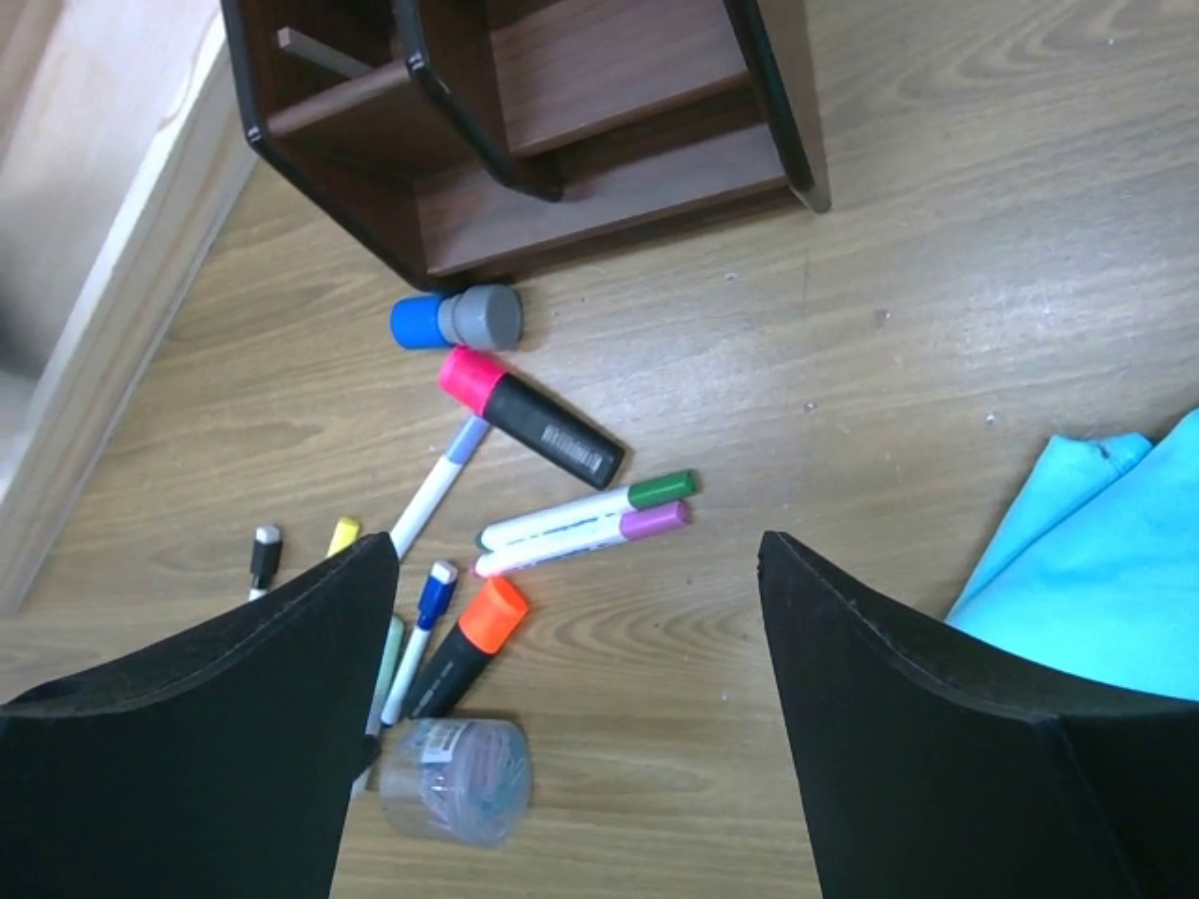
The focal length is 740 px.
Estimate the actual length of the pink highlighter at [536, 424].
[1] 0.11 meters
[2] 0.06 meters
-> [1]
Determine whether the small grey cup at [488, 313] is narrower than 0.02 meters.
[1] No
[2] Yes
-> [1]
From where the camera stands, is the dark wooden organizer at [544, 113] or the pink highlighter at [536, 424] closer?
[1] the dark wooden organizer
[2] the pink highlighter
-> [1]
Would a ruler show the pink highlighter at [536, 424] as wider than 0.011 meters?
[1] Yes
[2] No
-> [1]
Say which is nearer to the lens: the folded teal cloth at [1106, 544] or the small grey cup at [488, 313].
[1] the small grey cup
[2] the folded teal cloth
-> [2]
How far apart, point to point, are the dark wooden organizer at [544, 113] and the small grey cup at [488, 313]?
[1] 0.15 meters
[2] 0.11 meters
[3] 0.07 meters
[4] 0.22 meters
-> [2]
